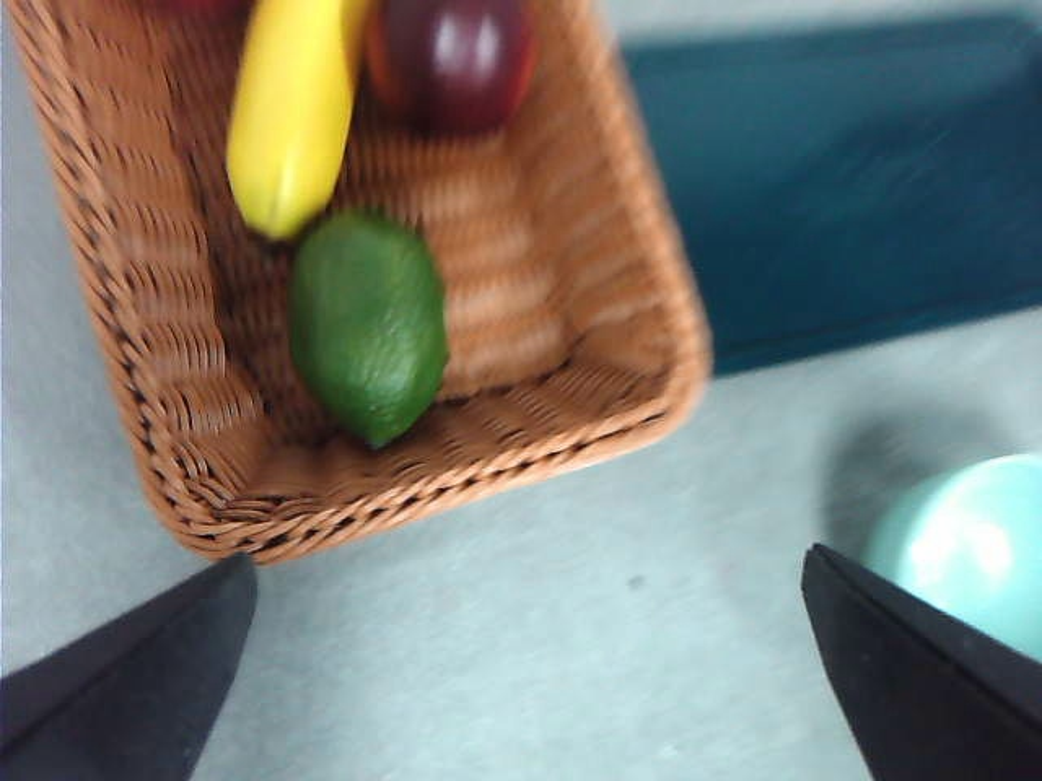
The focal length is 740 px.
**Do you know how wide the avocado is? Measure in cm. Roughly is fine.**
5 cm

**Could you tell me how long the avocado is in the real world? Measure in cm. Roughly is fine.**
9 cm

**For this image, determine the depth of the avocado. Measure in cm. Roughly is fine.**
25 cm

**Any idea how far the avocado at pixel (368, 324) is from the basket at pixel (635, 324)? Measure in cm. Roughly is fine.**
10 cm

